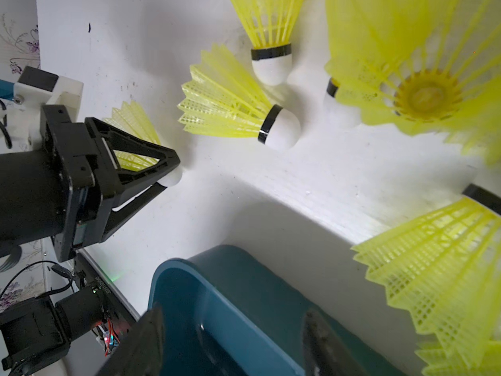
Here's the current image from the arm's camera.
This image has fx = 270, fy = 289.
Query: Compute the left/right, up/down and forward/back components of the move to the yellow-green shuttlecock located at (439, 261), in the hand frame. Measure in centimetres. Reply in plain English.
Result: It needs 9.5 centimeters to the right, 0.2 centimeters up and 2.8 centimeters forward.
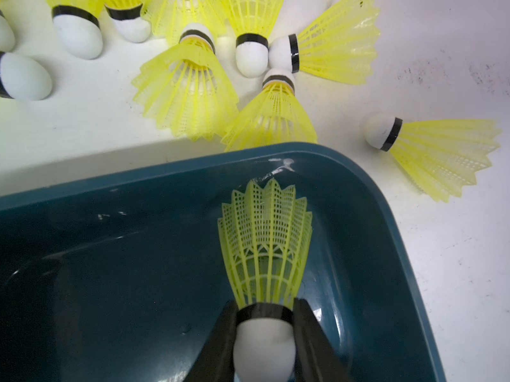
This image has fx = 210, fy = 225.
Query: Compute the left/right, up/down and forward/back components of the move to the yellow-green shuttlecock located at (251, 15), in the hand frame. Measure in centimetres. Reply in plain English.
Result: It needs 1.2 centimeters to the left, 12.4 centimeters up and 13.4 centimeters forward.
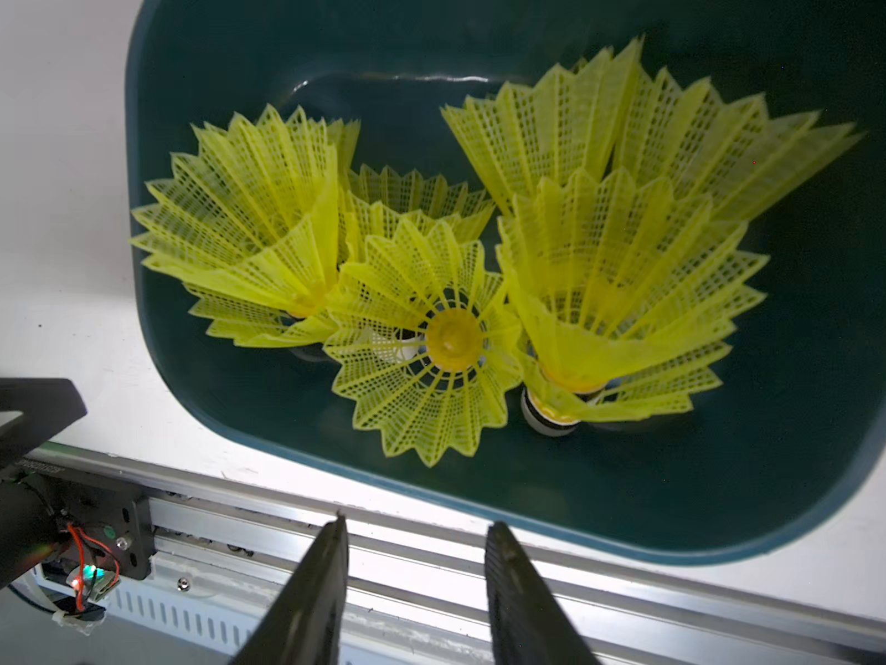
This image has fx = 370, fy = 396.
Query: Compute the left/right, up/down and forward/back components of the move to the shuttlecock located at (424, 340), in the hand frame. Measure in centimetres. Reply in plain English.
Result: It needs 0.6 centimeters to the right, 2.2 centimeters up and 6.2 centimeters forward.
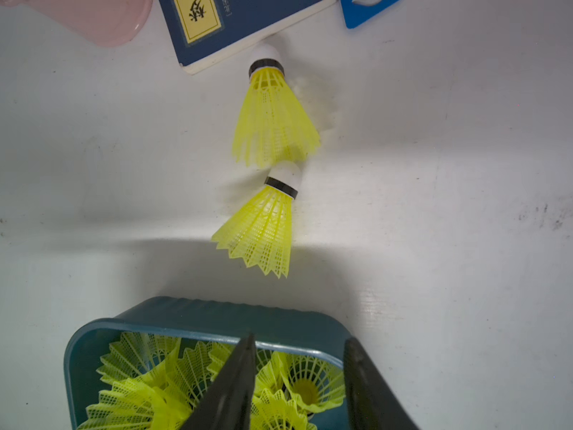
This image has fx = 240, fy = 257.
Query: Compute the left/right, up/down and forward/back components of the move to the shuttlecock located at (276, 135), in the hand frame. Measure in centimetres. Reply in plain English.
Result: It needs 1.5 centimeters to the left, 5.4 centimeters up and 13.8 centimeters forward.
